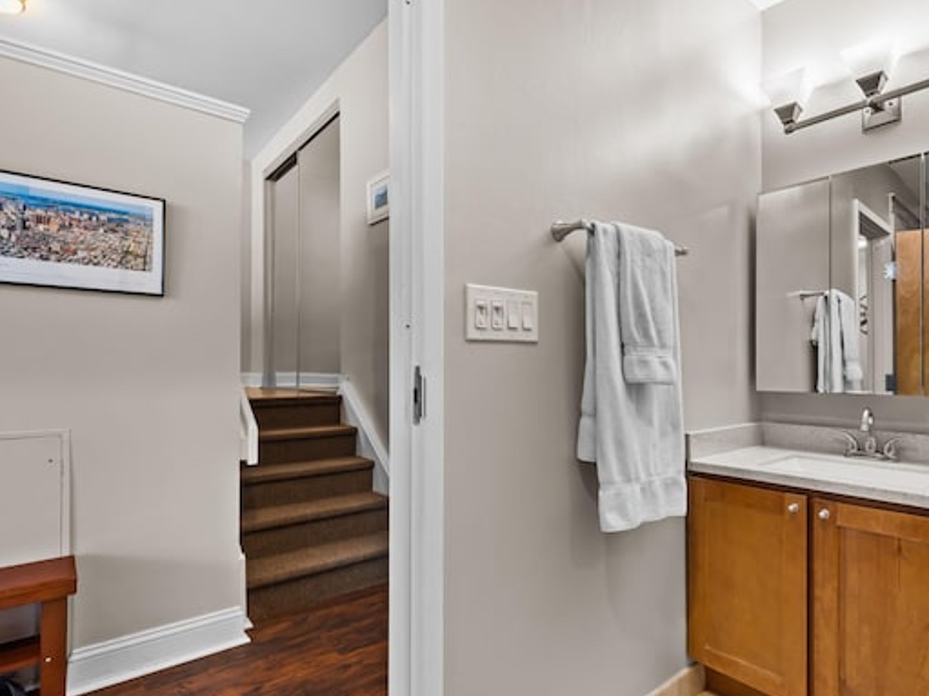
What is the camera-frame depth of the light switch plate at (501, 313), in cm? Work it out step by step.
Edges: (465, 313), (538, 313)
Actual size parallel to the image plane: about 17.0 cm
Apparent size = 538 - 465 = 73 px
Focal length: about 540 px
Distance from the camera = focal length * actual size / apparent size = 540 * 17.0 / 73 = 125.8 cm
